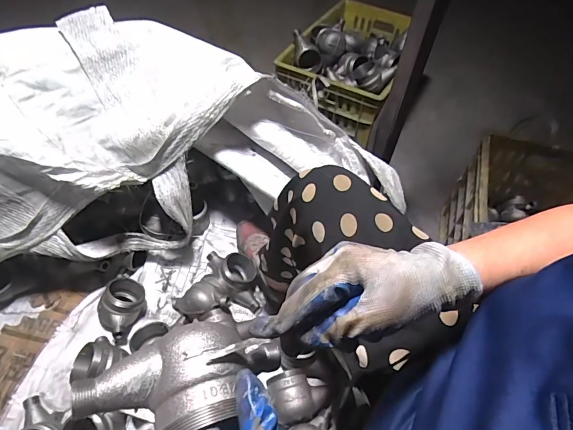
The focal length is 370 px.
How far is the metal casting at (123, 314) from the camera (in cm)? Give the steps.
Endpoints: (138, 282), (105, 330)
Actual size ~ 12.0 cm
Apparent size = sqrt((138 - 105)**2 + (330 - 282)**2) = 58 px
Depth = focal length * actual size / apparent size = 370 * 12.0 / 58 = 76.6 cm
